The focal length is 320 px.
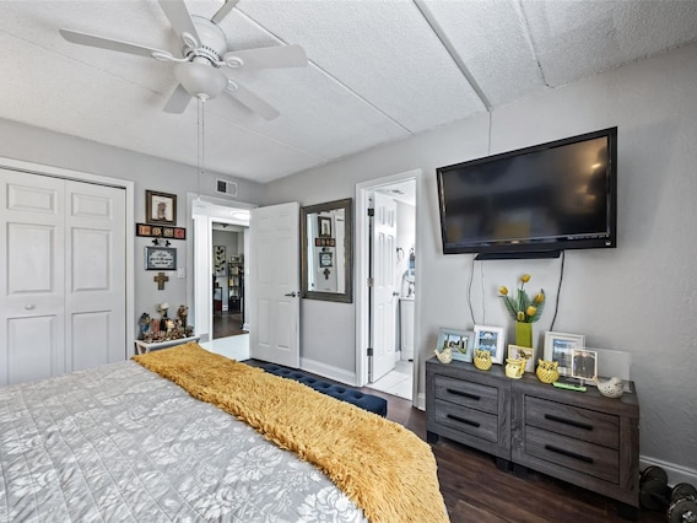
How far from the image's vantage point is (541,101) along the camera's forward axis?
7.18ft

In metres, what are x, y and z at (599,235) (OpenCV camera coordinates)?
(1.44, -0.15, 1.81)

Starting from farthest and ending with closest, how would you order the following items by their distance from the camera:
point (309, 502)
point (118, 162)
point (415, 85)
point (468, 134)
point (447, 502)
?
1. point (118, 162)
2. point (468, 134)
3. point (415, 85)
4. point (447, 502)
5. point (309, 502)

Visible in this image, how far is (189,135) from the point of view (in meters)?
2.84

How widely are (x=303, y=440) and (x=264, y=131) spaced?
250 centimetres

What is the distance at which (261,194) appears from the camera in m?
4.37

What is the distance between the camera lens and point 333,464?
95cm

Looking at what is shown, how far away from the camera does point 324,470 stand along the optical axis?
3.09 feet

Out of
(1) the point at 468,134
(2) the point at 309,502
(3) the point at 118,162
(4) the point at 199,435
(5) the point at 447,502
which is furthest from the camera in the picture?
(3) the point at 118,162

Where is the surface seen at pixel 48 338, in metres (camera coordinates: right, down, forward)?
(-2.62, 0.67, 2.73)

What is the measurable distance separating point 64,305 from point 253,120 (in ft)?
7.74

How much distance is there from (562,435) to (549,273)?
99cm

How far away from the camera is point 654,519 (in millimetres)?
1603

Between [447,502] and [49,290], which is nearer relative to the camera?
[447,502]

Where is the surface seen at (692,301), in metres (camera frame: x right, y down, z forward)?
(1.86, 0.22, 1.72)

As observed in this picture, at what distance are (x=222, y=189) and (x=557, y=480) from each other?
162 inches

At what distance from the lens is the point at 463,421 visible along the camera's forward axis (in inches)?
83.4

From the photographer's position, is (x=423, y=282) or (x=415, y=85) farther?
(x=423, y=282)

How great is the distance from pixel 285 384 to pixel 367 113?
203cm

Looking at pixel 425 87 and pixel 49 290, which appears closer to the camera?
pixel 425 87

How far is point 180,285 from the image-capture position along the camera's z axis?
353cm

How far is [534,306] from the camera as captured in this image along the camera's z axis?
2129 millimetres

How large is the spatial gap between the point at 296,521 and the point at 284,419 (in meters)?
0.49
